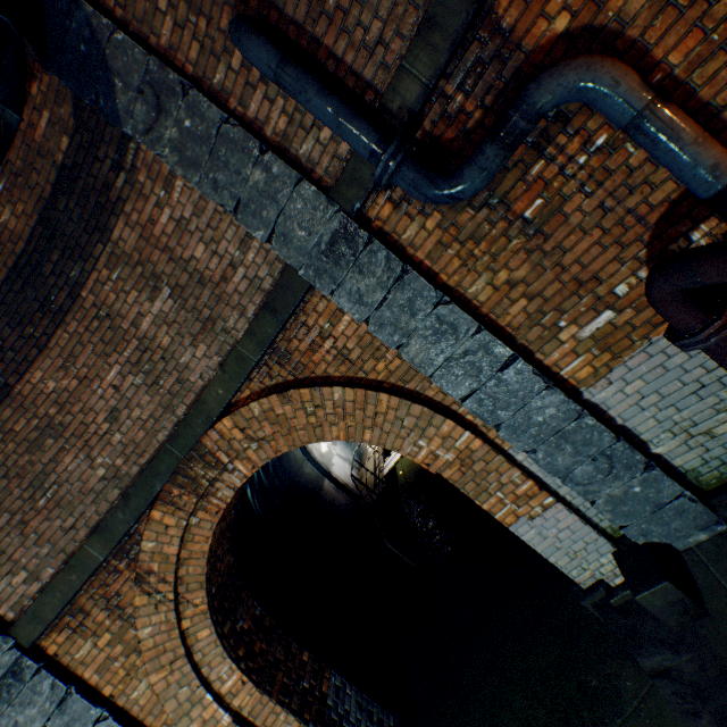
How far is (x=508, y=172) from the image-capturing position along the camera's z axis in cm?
267

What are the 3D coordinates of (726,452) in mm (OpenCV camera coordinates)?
(3071, 755, 3076)

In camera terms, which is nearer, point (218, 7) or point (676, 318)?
point (676, 318)

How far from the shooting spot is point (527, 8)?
2197 mm

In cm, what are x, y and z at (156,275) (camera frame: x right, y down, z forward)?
(-216, -92, 378)

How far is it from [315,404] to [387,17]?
311cm

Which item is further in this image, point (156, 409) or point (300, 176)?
point (156, 409)

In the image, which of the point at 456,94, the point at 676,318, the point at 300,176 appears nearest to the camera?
the point at 676,318

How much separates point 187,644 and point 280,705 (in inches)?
50.3

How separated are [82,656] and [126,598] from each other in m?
0.67

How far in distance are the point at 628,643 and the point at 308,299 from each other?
441 centimetres

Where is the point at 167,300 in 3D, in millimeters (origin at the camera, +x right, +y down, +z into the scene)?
(-2060, -663, 3822)

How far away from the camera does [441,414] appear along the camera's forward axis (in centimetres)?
350

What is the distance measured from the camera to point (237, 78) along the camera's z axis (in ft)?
9.78

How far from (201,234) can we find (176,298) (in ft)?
2.38

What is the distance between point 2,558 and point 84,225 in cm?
366

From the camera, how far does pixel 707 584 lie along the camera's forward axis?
123 inches

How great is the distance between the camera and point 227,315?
12.3 feet

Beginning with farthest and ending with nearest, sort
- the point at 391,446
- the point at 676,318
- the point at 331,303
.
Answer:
1. the point at 391,446
2. the point at 331,303
3. the point at 676,318

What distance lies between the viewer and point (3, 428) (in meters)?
4.01

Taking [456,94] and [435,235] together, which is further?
[435,235]

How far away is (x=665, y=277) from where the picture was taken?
2.13 m

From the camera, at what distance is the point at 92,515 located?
4.05m
